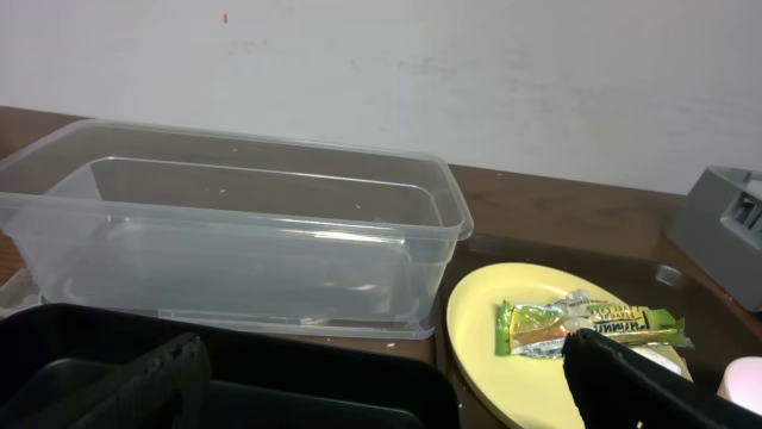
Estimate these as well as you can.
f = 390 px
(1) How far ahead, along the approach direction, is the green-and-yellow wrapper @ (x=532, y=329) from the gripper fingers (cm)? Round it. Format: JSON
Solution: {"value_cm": 17}
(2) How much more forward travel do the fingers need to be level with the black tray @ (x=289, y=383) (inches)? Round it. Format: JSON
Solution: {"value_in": 4}
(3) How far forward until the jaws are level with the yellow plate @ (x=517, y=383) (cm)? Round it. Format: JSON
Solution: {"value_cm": 13}
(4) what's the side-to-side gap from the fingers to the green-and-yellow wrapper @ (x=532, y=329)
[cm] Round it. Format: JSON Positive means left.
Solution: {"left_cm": -12}
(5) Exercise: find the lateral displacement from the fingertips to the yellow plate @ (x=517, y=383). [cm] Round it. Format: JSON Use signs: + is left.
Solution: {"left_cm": -10}
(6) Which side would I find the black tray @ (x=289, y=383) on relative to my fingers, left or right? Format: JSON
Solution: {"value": "left"}
